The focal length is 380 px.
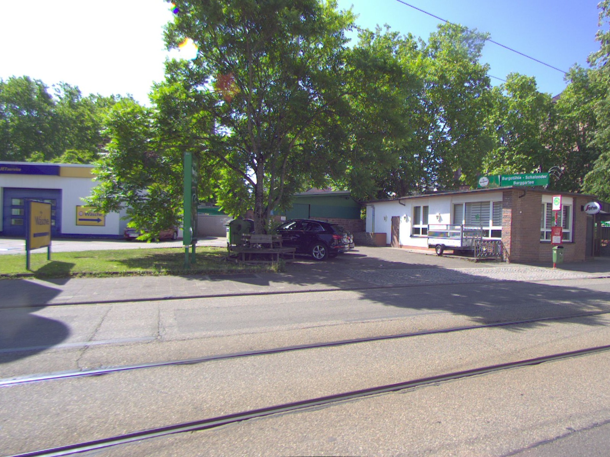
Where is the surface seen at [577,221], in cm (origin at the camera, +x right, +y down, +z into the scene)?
(1429, -35, 1894)

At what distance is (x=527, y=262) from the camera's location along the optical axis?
52.5 feet

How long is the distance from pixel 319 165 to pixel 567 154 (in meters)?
41.8

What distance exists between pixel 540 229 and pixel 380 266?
1090 centimetres

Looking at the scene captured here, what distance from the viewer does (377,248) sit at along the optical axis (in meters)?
19.9

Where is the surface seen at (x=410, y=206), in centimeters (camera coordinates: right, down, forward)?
(684, -138, 2395)

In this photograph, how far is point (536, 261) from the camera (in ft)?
53.4

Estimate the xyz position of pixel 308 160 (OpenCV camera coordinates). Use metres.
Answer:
(0.18, -3.09, 17.83)

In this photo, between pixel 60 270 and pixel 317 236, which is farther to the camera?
pixel 317 236

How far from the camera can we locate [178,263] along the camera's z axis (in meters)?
11.0

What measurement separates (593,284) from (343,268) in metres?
7.19

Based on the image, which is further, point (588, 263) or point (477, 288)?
point (588, 263)

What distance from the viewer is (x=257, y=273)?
412 inches

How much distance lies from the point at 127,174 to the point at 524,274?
13299mm

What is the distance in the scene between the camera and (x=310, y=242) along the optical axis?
624 inches

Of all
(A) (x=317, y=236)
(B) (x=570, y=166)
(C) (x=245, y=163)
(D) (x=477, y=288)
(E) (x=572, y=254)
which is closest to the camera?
(D) (x=477, y=288)

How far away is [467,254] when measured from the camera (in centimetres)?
1703

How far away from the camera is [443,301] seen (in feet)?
23.8

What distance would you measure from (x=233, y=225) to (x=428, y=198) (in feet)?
38.0

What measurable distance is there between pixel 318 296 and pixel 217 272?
378 centimetres

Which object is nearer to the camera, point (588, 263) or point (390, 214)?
point (588, 263)

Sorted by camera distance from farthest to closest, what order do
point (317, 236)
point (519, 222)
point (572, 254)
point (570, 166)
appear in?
point (570, 166)
point (572, 254)
point (519, 222)
point (317, 236)

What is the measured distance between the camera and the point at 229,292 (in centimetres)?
827
